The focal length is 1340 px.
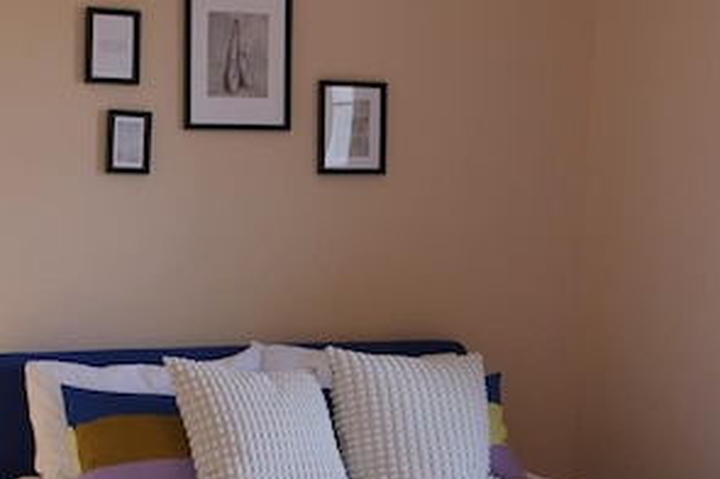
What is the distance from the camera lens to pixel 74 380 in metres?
3.78

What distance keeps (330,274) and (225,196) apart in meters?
0.45

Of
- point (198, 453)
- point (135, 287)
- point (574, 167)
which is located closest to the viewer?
point (198, 453)

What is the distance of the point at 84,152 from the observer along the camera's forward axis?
403 cm

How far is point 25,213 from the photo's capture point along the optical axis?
3954 millimetres

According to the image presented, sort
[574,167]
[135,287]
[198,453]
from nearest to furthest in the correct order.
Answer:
[198,453]
[135,287]
[574,167]

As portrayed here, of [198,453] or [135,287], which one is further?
[135,287]

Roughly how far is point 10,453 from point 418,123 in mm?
1732

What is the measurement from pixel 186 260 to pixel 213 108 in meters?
0.48

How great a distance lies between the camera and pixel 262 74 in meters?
4.28

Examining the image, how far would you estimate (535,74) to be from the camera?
476 cm

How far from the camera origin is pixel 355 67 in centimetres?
444

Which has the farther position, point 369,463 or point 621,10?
point 621,10

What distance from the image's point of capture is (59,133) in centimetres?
400

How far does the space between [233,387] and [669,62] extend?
6.24ft

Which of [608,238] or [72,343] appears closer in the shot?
[72,343]

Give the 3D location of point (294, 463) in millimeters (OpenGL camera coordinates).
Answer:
(-173, -586, -3494)

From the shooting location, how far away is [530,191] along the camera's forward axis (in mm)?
4774

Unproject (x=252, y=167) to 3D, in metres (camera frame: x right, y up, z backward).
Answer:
(-0.34, 0.23, -4.29)

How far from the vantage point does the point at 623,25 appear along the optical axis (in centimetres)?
472

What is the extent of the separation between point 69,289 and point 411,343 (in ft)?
3.79

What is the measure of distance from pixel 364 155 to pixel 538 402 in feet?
3.69

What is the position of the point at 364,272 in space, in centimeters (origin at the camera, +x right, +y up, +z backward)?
(2, -11, -450)
